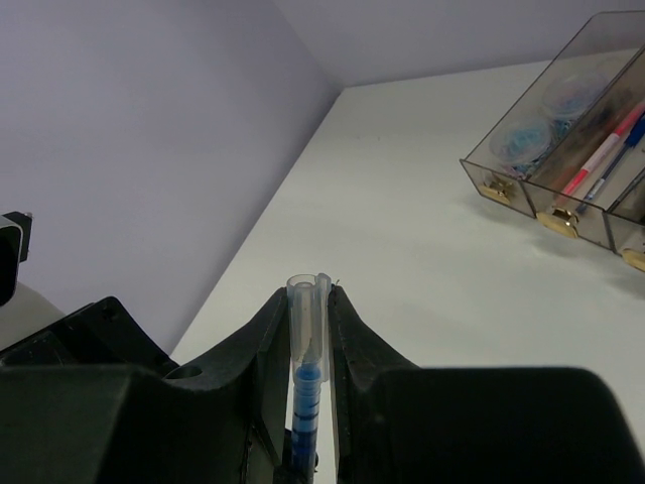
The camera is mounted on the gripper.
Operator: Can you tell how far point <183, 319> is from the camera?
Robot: Close to 71.9 centimetres.
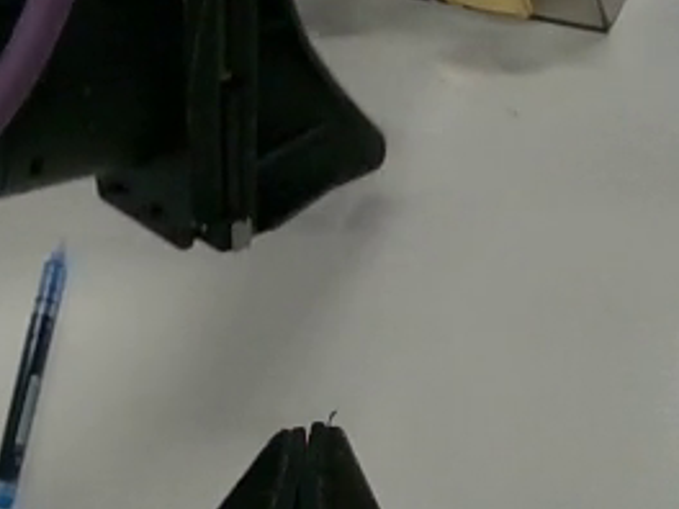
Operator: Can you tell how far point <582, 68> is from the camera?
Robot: Close to 38.8 centimetres.
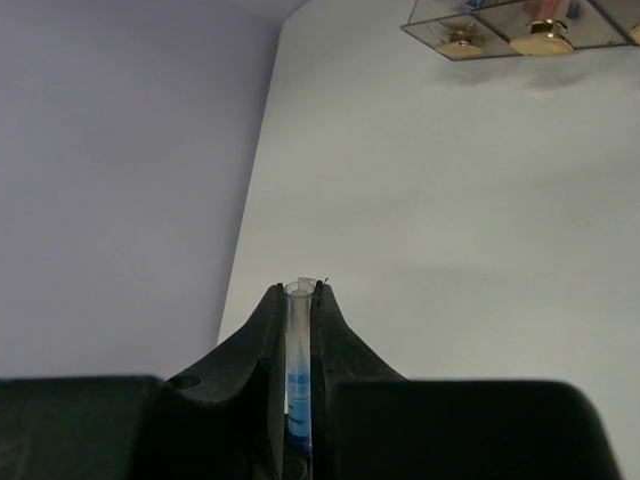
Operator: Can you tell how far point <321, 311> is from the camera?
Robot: Close to 11.7 centimetres.
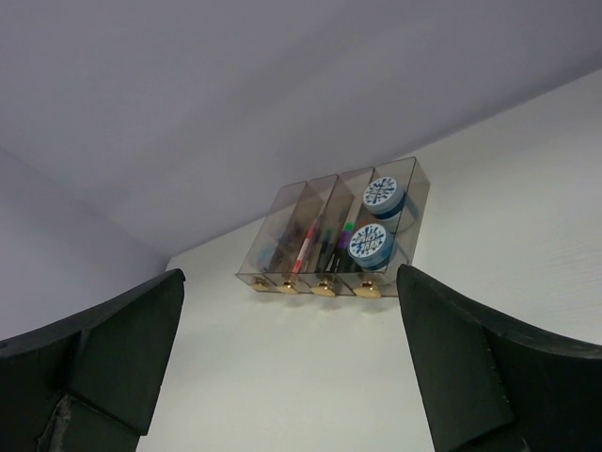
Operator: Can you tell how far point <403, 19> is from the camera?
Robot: Close to 55.8 centimetres.
